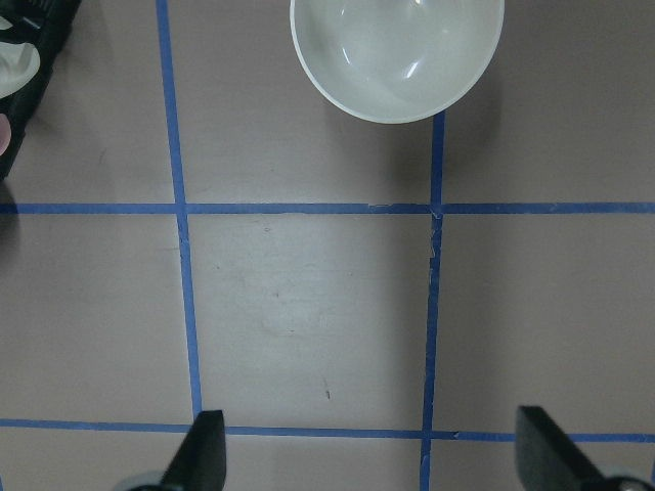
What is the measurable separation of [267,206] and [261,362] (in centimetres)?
16.2

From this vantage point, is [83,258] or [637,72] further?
[83,258]

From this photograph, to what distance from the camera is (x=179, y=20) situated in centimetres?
39.3

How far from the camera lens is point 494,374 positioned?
1.561 ft

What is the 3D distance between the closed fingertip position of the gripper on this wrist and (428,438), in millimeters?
379

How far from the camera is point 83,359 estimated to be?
0.489 meters

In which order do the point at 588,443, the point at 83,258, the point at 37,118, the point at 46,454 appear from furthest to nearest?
1. the point at 46,454
2. the point at 588,443
3. the point at 83,258
4. the point at 37,118

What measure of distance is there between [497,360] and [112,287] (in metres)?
0.387

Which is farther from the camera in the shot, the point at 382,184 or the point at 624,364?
the point at 624,364

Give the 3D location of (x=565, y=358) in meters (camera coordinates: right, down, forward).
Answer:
(0.232, 0.110, 0.468)

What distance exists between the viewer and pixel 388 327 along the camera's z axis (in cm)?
46.5

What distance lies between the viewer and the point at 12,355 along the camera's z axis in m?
0.491

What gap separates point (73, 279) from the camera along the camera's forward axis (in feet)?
1.521

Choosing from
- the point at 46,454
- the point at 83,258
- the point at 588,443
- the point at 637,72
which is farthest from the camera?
the point at 46,454

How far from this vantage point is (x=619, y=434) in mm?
490

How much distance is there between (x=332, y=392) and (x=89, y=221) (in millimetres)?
290

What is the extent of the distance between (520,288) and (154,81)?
380 mm

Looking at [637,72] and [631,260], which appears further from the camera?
[631,260]

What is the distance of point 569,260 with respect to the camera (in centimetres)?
43.9

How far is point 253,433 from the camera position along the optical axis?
507 millimetres

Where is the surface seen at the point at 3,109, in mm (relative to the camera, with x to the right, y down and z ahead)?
(-273, -115, 395)

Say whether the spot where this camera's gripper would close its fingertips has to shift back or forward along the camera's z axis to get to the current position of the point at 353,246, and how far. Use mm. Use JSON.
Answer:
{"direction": "forward", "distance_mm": 282}

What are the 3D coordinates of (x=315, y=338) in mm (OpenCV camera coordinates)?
(-14, 90, 471)

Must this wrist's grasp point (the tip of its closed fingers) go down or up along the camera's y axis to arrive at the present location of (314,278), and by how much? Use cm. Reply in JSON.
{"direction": "up", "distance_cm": 2.8}

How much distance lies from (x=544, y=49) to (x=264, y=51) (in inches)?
9.10

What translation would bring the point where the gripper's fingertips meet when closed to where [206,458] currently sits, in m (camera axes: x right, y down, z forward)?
(-0.045, -0.001, -0.034)

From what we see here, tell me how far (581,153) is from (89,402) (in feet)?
1.777
